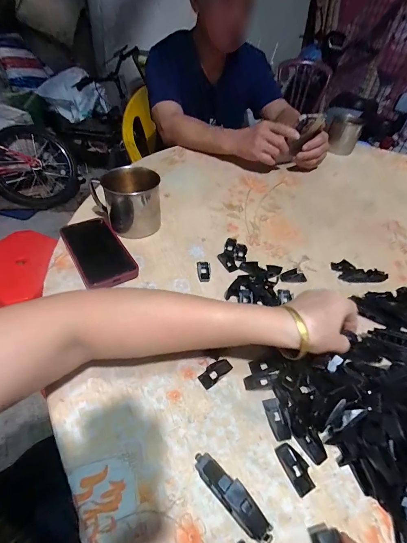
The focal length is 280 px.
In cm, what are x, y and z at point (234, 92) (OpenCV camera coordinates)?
(12.5, -72.7, 114.5)

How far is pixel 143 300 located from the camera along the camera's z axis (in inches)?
10.75

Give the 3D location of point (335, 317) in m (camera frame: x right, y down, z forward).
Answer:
(0.136, 0.047, 0.291)

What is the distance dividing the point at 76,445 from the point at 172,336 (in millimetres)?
136

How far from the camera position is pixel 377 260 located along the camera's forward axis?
510mm

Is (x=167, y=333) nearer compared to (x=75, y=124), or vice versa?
(x=167, y=333)

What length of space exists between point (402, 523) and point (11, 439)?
1.095 meters

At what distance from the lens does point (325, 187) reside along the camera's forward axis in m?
0.692

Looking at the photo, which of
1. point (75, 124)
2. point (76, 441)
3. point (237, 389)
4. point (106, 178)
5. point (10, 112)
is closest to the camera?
point (76, 441)

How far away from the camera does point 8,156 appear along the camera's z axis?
4.960 feet

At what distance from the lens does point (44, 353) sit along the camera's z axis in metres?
0.232

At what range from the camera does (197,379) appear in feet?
1.075

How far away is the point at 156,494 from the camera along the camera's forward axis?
25.1 cm

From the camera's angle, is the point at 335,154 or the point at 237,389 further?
the point at 335,154

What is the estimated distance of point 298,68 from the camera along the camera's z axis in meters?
2.261

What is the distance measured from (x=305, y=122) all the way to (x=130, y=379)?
640 mm

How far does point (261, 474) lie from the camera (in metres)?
0.268

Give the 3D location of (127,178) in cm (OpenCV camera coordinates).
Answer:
(-13.5, -16.5, 49.8)

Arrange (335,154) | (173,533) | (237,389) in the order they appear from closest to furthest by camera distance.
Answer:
1. (173,533)
2. (237,389)
3. (335,154)

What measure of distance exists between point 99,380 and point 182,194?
1.408 feet

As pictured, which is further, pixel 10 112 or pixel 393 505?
pixel 10 112

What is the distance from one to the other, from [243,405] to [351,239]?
40.2 cm

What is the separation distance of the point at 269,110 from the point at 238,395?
37.60 inches
